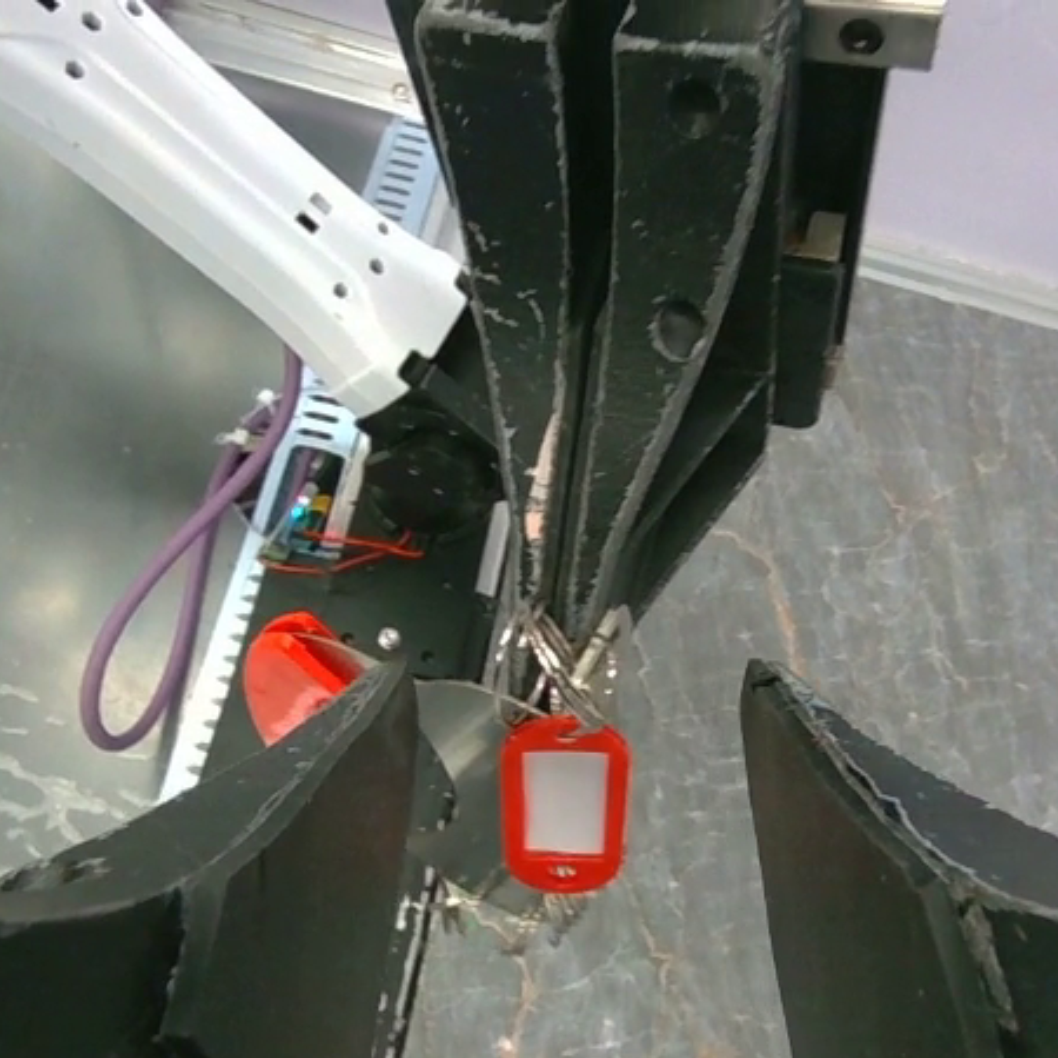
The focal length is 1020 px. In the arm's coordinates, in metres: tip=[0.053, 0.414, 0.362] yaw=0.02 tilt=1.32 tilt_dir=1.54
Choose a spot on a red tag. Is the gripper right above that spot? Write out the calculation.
Red tag: at (563, 774)
Going straight down, the gripper lands at: (547, 731)
Gap right in the image ≈ 0.003 m
Gap up in the image ≈ -0.007 m
Image right, in the arm's axes = (cos(yaw), sin(yaw)) = (cos(0.02), sin(0.02)) = (1.000, 0.020)
Image up, in the arm's axes = (-sin(yaw), cos(yaw)) = (-0.020, 1.000)
Move = gap right × image right + gap up × image up = 0.003 × (1.000, 0.020) + (-0.007) × (-0.020, 1.000) = (0.003, -0.007) m
Target = tip + move = (0.053, 0.414) + (0.003, -0.007) = (0.056, 0.407) m
Distance to move = √(0.003² + (-0.007)²) = 0.008 m
Lined up (within 0.02 m)? 0.008 < 0.02, so yes
